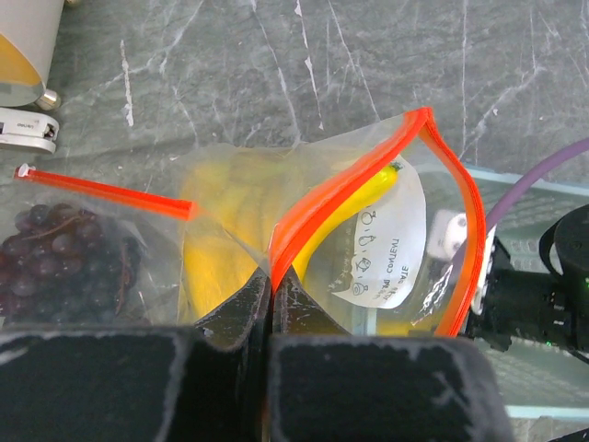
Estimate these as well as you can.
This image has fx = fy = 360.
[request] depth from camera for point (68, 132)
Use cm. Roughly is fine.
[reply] around 40 centimeters
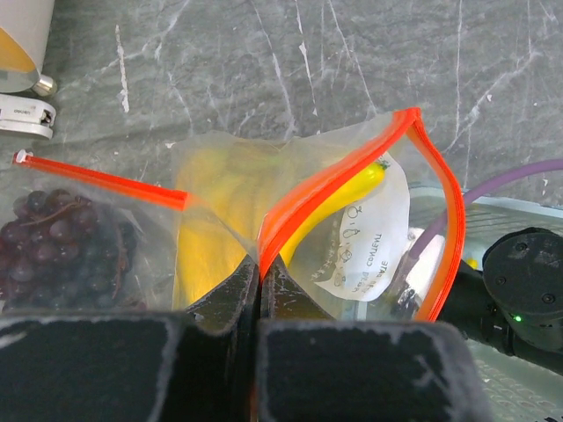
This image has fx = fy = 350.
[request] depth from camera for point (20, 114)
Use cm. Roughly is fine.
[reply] around 35 centimeters
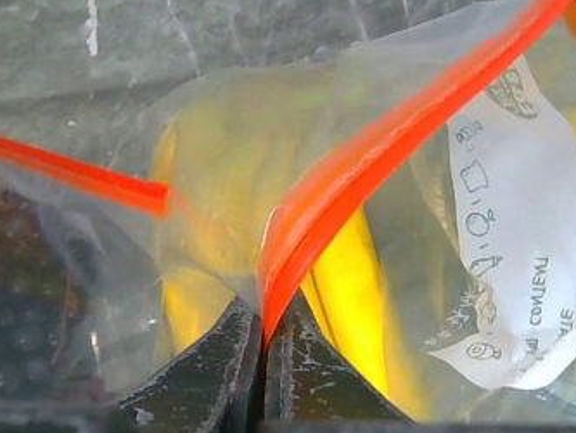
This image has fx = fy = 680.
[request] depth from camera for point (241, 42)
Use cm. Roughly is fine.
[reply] around 48 centimeters
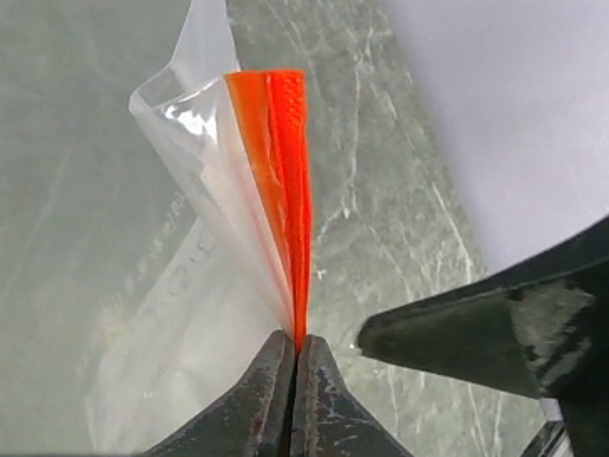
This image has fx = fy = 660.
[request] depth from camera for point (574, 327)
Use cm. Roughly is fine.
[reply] around 20 centimeters
